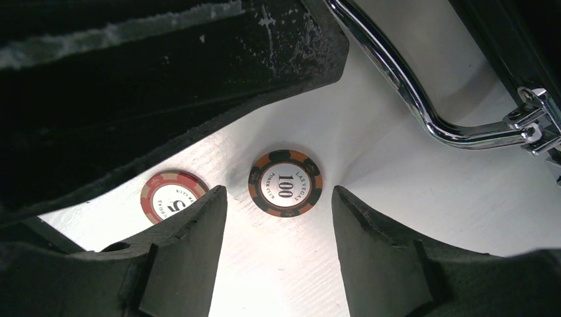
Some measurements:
Input: What side-to-side motion aligns the claw with the red chip seen at column 174, row 187? Report lengths in cm.
Output: Left: 5.8 cm.
Input: The metal handle seen at column 491, row 135: nearer than 15 cm to the end effector's fingertips?
Output: Yes.
